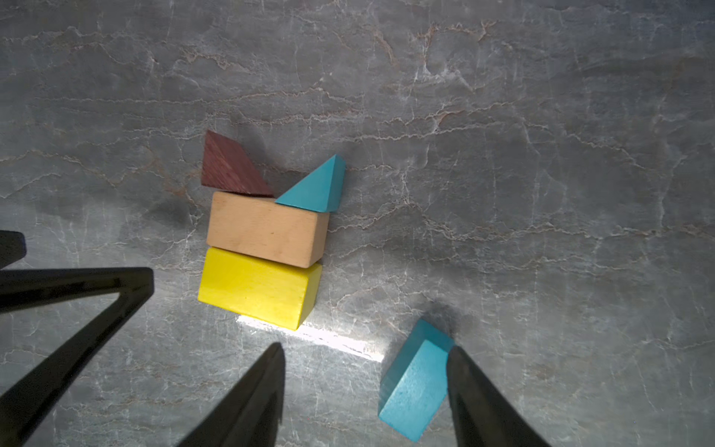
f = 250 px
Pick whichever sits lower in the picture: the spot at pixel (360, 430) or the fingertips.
the spot at pixel (360, 430)
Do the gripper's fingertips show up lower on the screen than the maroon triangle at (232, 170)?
yes
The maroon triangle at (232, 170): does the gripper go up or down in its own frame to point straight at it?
up
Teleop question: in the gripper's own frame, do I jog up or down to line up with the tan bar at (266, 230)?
up
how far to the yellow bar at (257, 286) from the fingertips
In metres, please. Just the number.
0.074
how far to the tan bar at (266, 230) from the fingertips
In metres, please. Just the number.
0.081
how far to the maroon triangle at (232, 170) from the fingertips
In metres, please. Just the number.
0.114
